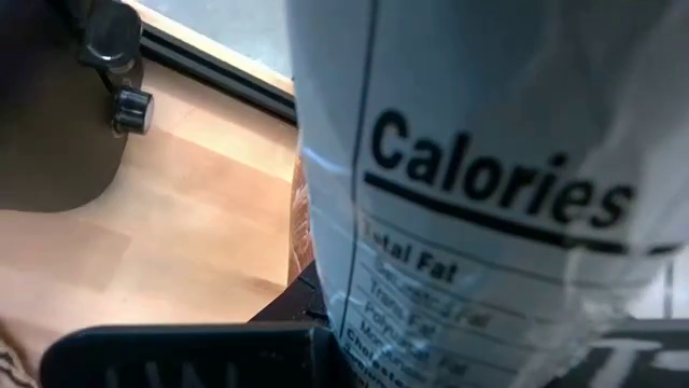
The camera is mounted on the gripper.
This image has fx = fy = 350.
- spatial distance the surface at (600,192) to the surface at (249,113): 32.2 cm
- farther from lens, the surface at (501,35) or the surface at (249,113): the surface at (249,113)
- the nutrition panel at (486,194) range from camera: 4.4 cm
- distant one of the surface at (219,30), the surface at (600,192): the surface at (219,30)
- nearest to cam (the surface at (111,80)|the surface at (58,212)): the surface at (111,80)
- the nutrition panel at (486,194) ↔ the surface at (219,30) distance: 35.8 cm
